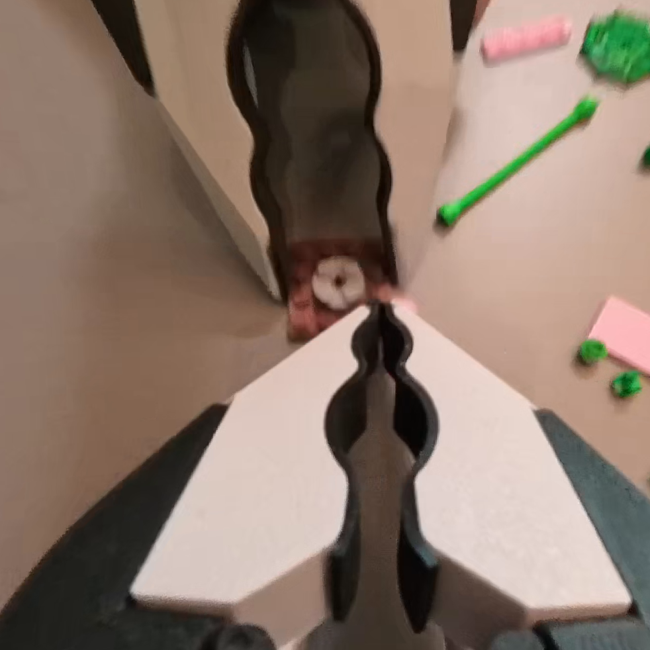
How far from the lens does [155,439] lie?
166 millimetres

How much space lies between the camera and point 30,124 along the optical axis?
20.7 centimetres

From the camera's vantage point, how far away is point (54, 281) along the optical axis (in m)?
0.19

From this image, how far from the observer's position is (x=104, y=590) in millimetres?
67

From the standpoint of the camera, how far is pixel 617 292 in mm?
161

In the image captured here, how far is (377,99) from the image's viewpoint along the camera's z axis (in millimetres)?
137

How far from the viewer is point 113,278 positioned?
0.605ft

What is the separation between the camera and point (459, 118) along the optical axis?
0.616 feet

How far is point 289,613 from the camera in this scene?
0.07 m

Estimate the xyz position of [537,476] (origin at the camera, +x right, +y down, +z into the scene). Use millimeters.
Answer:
(33, 23, 77)
